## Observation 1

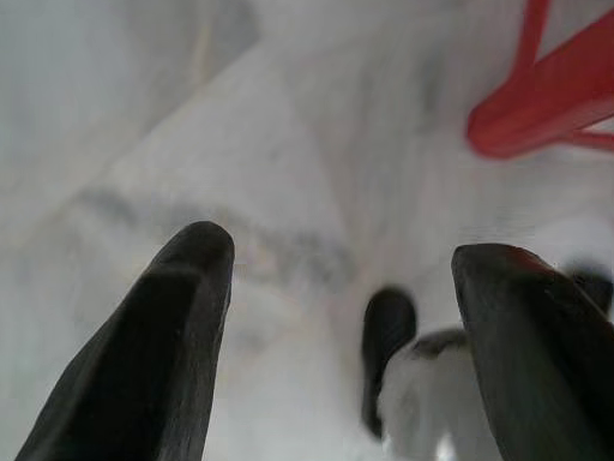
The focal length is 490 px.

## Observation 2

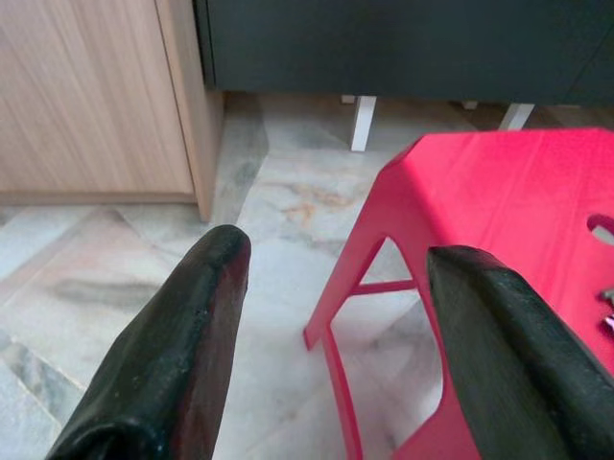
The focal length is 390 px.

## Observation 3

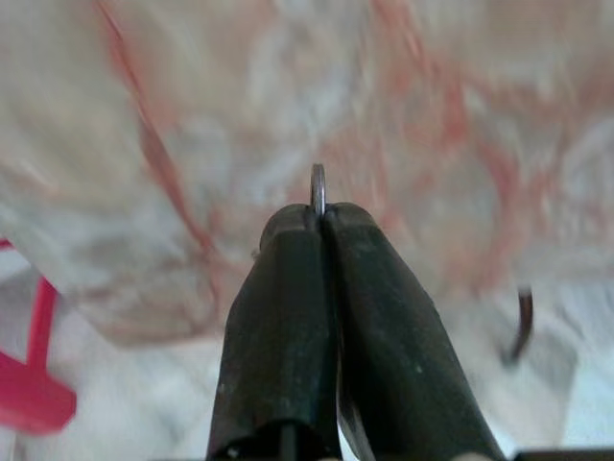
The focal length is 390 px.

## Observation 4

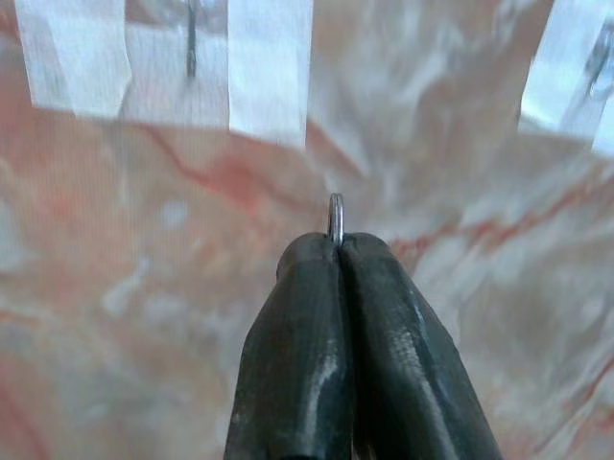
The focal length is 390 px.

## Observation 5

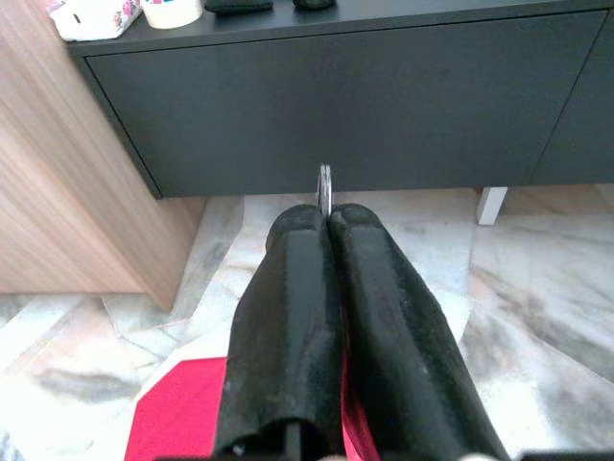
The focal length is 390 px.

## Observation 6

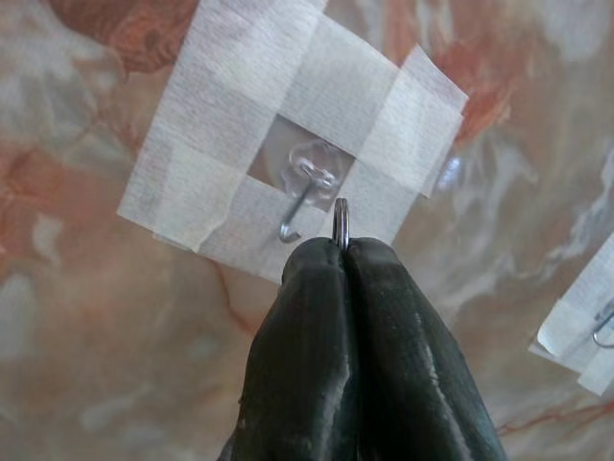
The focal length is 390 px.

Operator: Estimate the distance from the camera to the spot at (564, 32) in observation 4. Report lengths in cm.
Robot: 20.0 cm
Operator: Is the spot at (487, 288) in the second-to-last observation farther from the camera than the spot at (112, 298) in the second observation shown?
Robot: Yep
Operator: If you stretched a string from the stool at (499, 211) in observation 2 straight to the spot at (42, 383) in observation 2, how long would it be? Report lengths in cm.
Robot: 69.1 cm
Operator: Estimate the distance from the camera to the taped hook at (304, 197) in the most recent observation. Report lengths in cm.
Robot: 14.9 cm
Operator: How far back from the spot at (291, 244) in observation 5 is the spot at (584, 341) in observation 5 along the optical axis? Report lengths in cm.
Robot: 69.7 cm
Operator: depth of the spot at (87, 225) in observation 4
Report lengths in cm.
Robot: 16.4 cm
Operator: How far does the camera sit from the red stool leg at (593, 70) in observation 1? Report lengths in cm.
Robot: 39.5 cm
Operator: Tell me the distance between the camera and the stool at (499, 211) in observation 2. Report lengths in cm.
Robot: 29.9 cm
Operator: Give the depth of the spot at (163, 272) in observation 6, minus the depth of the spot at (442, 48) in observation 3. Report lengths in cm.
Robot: -10.6 cm
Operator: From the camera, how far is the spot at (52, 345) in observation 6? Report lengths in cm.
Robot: 14.2 cm
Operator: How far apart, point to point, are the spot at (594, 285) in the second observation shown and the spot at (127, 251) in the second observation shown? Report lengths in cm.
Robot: 76.3 cm
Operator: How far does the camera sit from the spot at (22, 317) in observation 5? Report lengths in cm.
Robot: 96.5 cm
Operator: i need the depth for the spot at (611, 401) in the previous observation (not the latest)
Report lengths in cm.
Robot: 69.7 cm
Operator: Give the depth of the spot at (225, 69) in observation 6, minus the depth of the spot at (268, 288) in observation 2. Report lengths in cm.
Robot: -62.8 cm
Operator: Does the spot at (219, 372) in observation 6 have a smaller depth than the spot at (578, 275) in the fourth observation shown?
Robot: Yep
